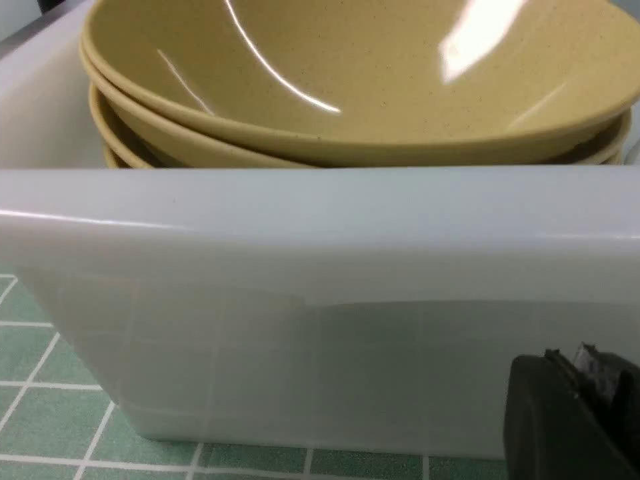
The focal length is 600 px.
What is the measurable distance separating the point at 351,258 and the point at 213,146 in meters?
0.06

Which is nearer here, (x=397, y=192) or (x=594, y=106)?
(x=397, y=192)

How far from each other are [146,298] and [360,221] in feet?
0.27

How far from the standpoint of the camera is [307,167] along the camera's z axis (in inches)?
6.40

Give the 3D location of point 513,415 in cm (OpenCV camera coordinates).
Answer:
(3.8, 3.4, 11.7)

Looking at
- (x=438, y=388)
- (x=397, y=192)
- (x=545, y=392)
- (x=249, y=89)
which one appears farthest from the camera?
(x=249, y=89)

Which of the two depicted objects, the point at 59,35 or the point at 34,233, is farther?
the point at 59,35

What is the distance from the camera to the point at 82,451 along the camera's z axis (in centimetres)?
26.6

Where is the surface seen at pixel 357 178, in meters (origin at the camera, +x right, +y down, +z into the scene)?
(0.009, -0.015, 0.144)

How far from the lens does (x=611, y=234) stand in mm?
123

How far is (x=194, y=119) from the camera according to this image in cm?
17.0

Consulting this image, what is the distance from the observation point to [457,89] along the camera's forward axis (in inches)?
11.71

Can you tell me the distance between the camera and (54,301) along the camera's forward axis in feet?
0.63

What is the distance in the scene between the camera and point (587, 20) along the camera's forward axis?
257mm

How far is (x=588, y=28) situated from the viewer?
25.4cm

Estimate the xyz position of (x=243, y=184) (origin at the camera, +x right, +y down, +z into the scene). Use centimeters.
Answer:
(-1.9, -1.3, 14.6)

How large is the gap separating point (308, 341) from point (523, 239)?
0.08m

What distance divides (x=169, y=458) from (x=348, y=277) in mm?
169

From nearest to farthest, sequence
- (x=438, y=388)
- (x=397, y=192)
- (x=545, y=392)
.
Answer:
(x=545, y=392) → (x=397, y=192) → (x=438, y=388)

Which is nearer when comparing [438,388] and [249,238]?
[249,238]

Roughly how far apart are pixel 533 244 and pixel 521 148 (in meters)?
0.05

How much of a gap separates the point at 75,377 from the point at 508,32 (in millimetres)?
269

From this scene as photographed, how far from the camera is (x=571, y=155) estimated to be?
0.19m
